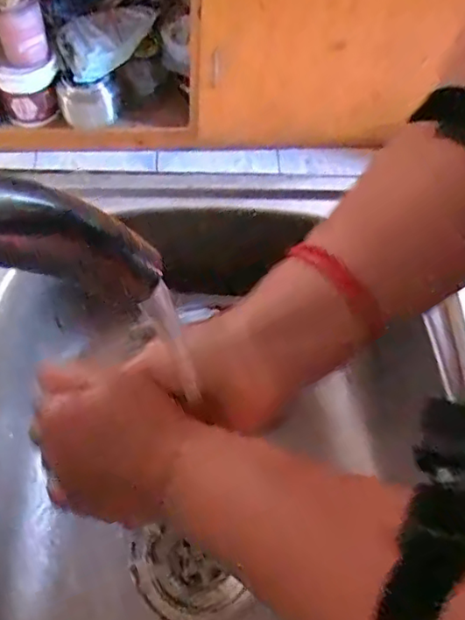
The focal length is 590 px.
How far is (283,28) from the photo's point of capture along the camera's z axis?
3.807 ft

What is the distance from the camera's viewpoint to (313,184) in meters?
0.474

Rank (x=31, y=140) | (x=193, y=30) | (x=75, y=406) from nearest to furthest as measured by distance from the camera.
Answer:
1. (x=75, y=406)
2. (x=193, y=30)
3. (x=31, y=140)

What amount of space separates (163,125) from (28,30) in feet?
1.276

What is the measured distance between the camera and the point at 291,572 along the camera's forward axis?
46.9 cm

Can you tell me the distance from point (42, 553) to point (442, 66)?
3.854 feet

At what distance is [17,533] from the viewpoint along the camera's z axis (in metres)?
0.448

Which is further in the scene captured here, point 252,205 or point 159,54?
point 159,54

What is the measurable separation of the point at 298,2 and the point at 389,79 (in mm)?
247

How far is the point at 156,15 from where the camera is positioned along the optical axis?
1.286 meters

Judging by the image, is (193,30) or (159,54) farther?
(159,54)

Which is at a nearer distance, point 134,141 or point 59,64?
point 59,64

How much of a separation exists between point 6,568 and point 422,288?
0.363m

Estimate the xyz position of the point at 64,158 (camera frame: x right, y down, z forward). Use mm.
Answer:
(-398, -355, 1358)

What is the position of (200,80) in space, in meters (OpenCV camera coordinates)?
(-0.072, -0.479, 1.240)

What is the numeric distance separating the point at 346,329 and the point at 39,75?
113.6cm

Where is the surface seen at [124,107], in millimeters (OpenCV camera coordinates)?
(-252, -467, 1349)

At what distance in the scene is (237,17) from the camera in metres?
1.129

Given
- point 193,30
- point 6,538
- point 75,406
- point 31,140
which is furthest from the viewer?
point 31,140

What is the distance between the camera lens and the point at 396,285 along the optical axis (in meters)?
0.321

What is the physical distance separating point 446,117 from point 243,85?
1013mm

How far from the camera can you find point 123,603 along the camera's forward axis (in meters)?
0.455

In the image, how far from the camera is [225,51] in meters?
1.179
